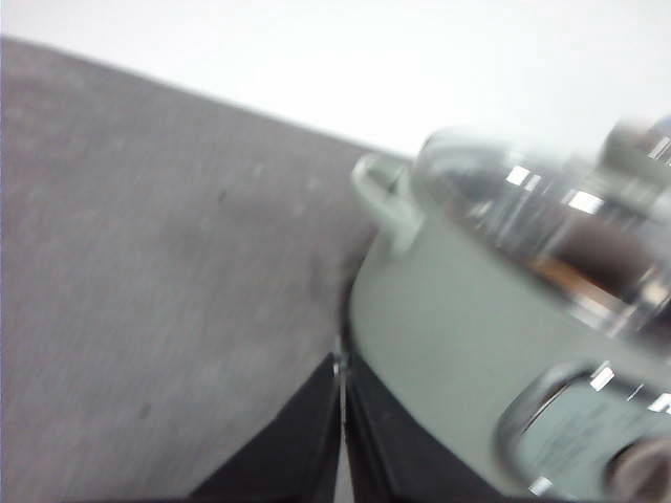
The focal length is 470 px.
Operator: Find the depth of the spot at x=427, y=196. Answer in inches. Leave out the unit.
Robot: 10.4
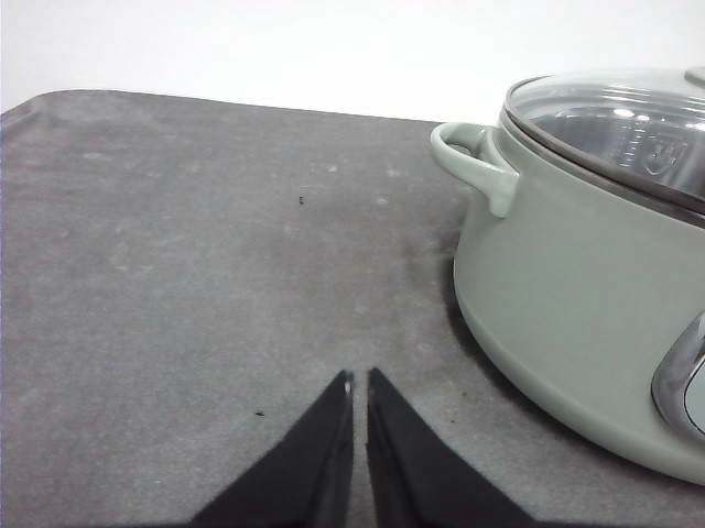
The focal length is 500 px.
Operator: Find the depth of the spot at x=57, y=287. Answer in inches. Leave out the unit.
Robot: 12.9
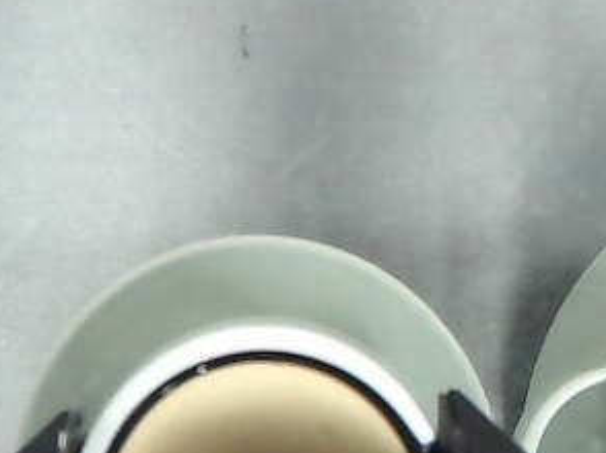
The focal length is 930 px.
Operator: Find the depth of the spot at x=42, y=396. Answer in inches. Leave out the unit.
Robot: 5.1
